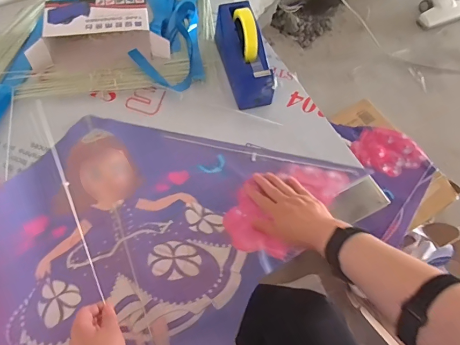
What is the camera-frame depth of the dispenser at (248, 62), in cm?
73.6
